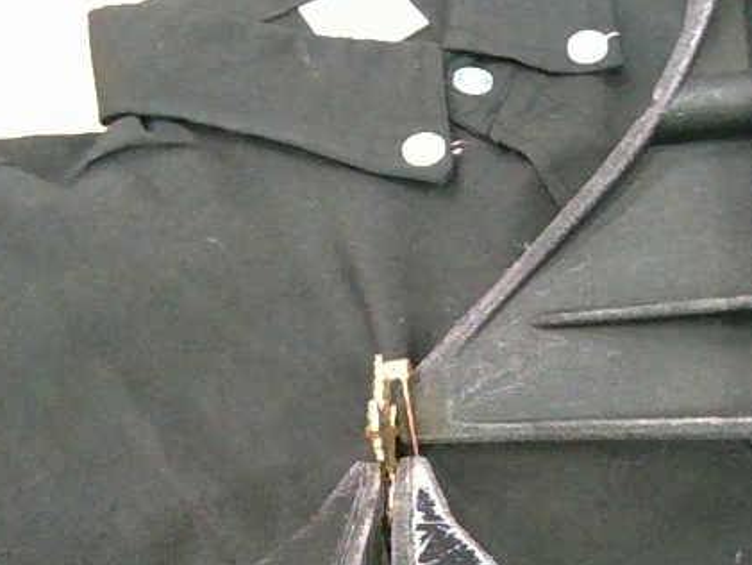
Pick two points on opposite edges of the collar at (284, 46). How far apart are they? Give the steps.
Physical size ~ 15.8 cm
Opposite edges: (91, 46), (618, 46)
Size in the image = 618 - 91 = 527 px
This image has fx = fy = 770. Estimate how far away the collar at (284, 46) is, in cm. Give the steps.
Distance from the camera = focal length * physical size / size in the image = 770 * 15.8 / 527 = 23.1 cm
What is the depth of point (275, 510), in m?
0.17
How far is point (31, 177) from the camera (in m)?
0.19
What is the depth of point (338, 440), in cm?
17.7
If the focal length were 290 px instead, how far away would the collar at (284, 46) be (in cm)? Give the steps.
Distance from the camera = focal length * physical size / size in the image = 290 * 15.8 / 527 = 8.7 cm
